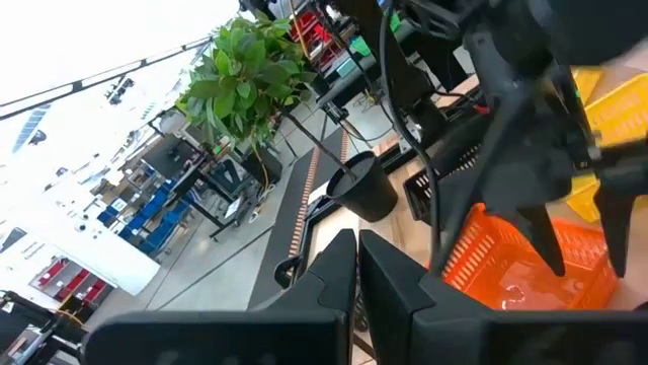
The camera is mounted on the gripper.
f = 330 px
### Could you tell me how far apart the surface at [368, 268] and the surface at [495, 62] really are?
Around 18.3 cm.

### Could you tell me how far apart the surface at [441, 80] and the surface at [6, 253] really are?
Around 538.9 cm.

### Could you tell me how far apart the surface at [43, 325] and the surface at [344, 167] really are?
Around 318.5 cm.

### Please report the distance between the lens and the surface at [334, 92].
Around 111.7 cm.

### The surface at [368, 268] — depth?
Around 8.6 cm.

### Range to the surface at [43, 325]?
Around 255.9 cm.

